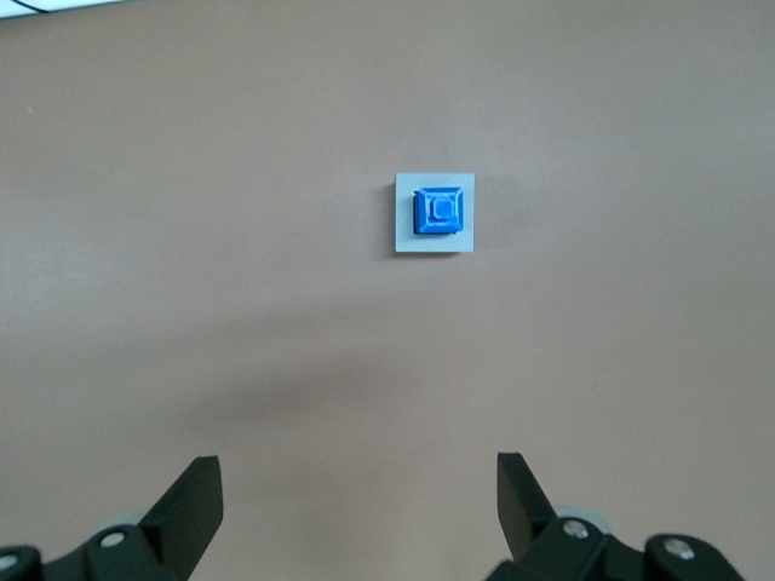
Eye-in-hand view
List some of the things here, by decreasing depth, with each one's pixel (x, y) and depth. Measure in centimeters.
light blue square block: [407, 184]; 54.1 cm
blue plastic block: [435, 212]; 51.6 cm

